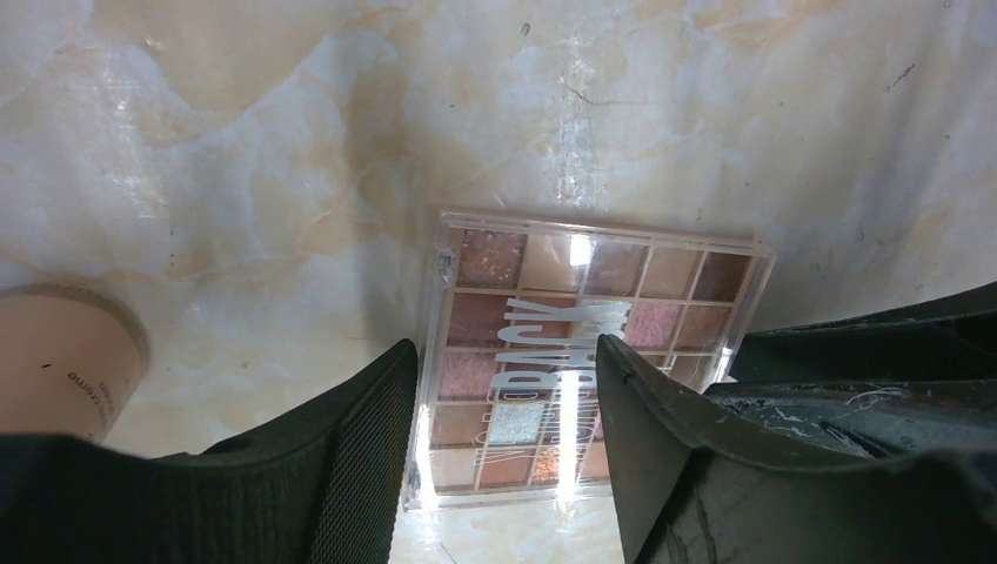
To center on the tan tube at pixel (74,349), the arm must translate left.
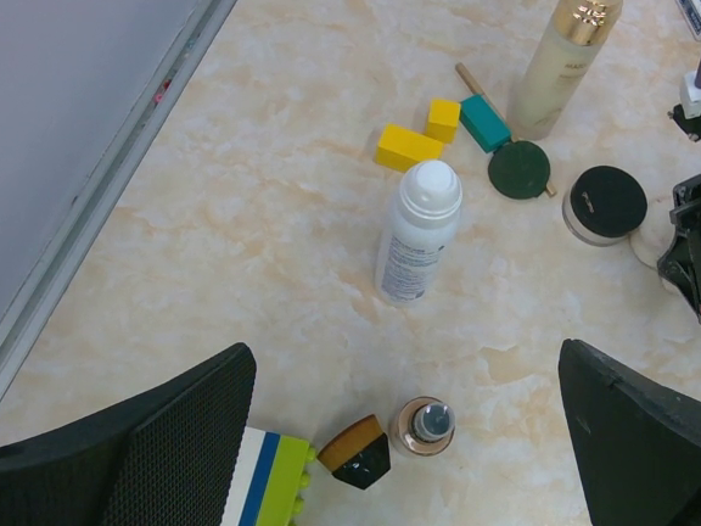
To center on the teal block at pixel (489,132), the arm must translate right.
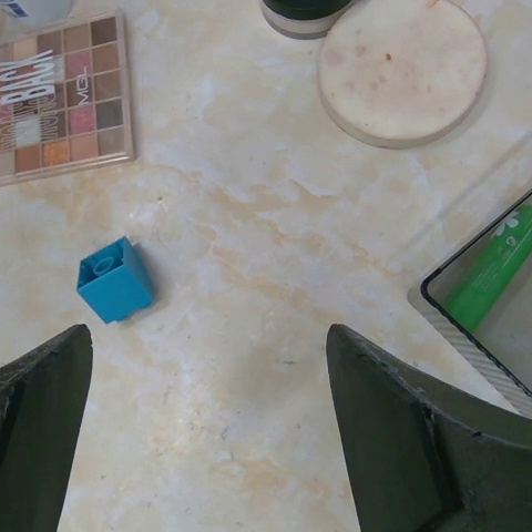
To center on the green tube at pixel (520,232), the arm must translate right.
